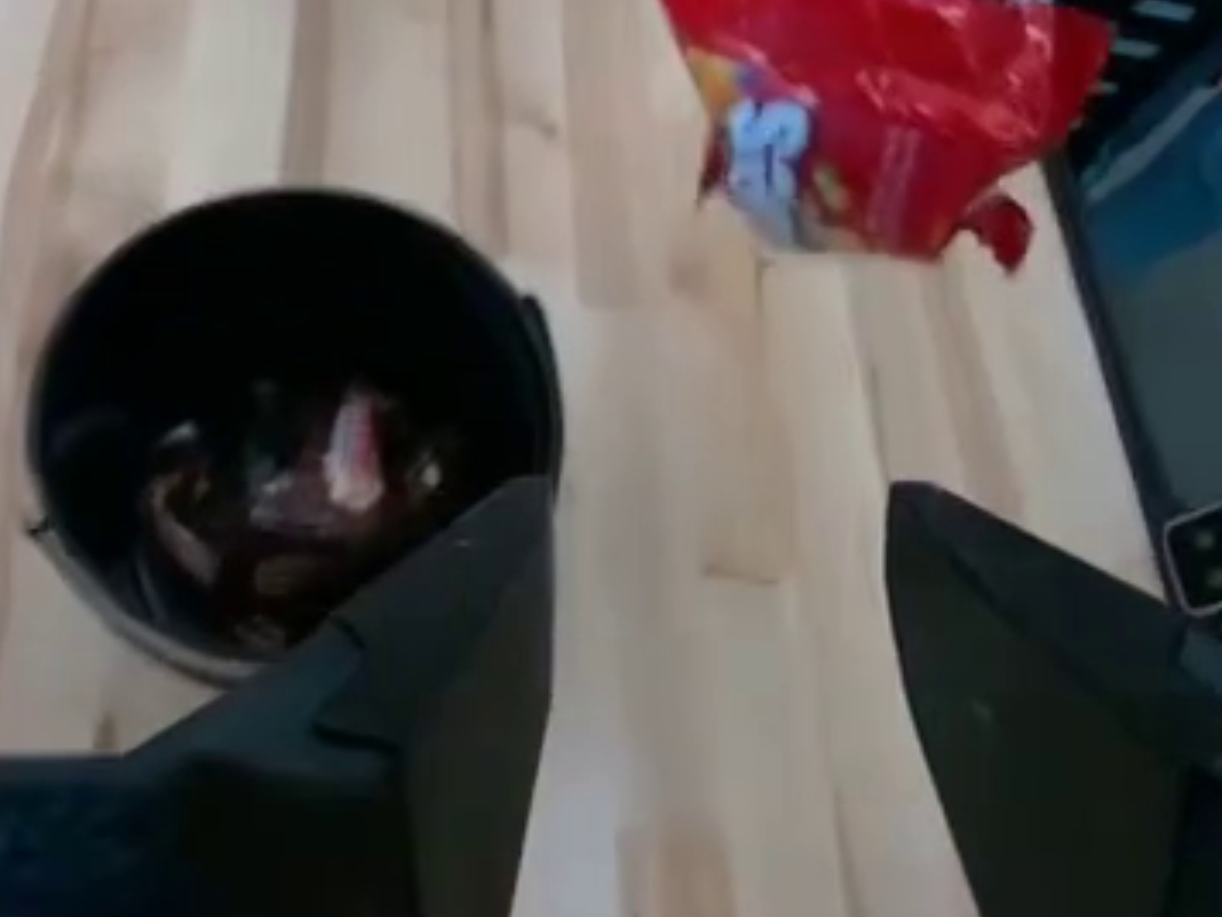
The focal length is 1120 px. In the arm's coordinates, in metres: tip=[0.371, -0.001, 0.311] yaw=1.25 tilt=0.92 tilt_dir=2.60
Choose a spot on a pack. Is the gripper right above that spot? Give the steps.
Pack: at (870, 115)
Where the gripper would land: (393, 862)
Offset right in the image ≈ 0.021 m
Offset up in the image ≈ 0.057 m
Image right, in the arm's axes = (cos(yaw), sin(yaw)) = (cos(1.25), sin(1.25)) = (0.315, 0.949)
Image up, in the arm's axes = (-sin(yaw), cos(yaw)) = (-0.949, 0.315)
Move = offset right × image right + offset up × image up = 0.021 × (0.315, 0.949) + 0.057 × (-0.949, 0.315) = (-0.047, 0.038) m
New position = tip + move = (0.371, -0.001) + (-0.047, 0.038) = (0.324, 0.037) m
Length of the move = √((-0.047)² + 0.038²) = 0.060 m
Lined up (within 0.02 m)? 0.060 ≥ 0.02, so no
